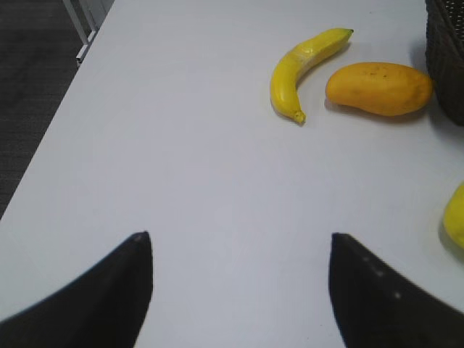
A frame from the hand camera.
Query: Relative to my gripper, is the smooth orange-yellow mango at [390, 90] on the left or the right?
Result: Right.
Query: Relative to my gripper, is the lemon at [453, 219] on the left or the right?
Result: Right.
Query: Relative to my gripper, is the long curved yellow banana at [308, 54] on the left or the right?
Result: Right.
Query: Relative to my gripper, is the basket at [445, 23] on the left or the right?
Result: Right.
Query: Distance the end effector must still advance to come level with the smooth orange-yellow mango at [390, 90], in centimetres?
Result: Approx. 29.1 cm.
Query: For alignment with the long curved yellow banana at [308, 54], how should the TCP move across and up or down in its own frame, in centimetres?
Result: Right: 9.6 cm, then up: 3.6 cm.
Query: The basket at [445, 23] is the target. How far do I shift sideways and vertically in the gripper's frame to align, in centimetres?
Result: Right: 20.2 cm, then up: 7.3 cm.
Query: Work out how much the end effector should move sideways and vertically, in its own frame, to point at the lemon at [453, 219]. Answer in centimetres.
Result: Right: 18.7 cm, then down: 8.4 cm.
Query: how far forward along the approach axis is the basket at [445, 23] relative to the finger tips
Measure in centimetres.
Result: Approx. 27.3 cm.
